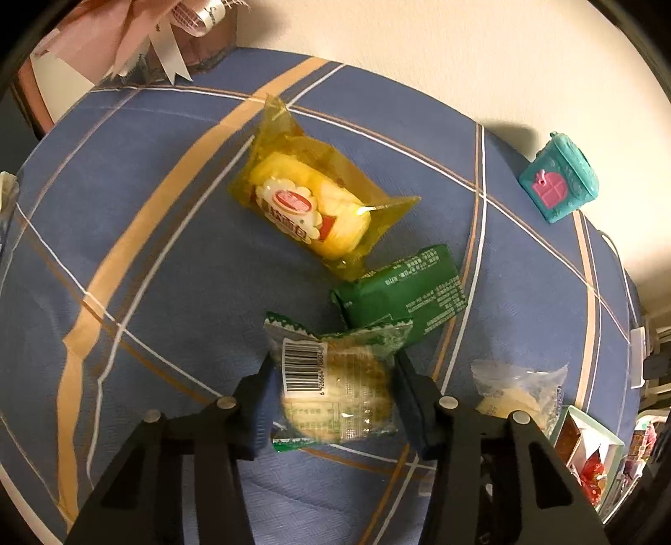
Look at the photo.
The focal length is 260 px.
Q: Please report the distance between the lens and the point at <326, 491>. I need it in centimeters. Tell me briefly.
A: The point at <326, 491> lies at roughly 11.4 cm from the camera.
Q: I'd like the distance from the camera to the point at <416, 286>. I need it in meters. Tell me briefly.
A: Seen from the camera, the point at <416, 286> lies at a depth of 0.129 m.
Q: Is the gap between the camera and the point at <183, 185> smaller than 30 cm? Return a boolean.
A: true
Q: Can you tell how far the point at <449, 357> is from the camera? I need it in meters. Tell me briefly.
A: Looking through the camera, the point at <449, 357> is about 0.150 m away.
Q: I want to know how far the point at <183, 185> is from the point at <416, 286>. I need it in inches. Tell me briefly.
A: Measured in 3D, the distance from the point at <183, 185> to the point at <416, 286> is 6.7 in.
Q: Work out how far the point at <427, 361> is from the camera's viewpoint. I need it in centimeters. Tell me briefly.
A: The depth of the point at <427, 361> is 14.7 cm.
